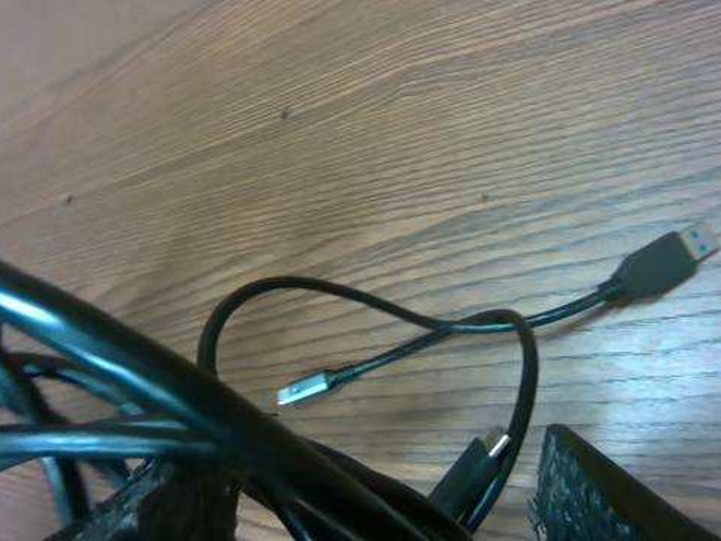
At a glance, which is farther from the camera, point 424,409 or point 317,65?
point 317,65

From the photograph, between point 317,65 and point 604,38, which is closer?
point 604,38

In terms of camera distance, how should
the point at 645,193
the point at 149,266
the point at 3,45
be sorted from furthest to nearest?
the point at 3,45, the point at 149,266, the point at 645,193

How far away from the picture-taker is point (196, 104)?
408 mm

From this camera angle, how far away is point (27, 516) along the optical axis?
1.217ft

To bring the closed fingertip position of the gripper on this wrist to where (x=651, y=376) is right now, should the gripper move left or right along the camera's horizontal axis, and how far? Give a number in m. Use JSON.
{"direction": "right", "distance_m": 0.104}

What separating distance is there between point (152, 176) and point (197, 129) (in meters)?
0.056

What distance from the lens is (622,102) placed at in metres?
0.213

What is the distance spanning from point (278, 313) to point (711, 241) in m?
0.219

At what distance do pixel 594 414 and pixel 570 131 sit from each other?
0.129 meters

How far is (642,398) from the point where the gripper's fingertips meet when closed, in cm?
13.1

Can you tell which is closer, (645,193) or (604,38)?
(645,193)

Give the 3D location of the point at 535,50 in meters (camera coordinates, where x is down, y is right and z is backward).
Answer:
(-0.115, 0.092, -0.246)

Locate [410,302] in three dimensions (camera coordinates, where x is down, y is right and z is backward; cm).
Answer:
(1.6, 2.6, -24.5)

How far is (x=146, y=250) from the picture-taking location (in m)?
0.386

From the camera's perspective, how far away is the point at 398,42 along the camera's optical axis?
30.2cm

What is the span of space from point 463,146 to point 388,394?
0.133m

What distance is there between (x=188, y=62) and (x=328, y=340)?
307 millimetres

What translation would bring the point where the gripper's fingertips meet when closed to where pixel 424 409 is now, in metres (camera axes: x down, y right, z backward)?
(0.030, 0.023, -0.131)

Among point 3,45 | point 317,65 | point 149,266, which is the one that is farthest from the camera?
point 3,45

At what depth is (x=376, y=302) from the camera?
10.08 inches

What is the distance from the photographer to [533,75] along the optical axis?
9.54 inches

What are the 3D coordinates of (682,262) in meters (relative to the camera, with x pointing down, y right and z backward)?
(-0.003, 0.126, -0.181)

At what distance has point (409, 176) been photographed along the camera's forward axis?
26.8cm

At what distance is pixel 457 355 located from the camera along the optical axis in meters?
0.224

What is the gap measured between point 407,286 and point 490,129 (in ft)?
0.301

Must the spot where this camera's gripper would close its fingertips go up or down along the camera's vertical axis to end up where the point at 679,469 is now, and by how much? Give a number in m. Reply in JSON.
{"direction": "down", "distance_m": 0.037}
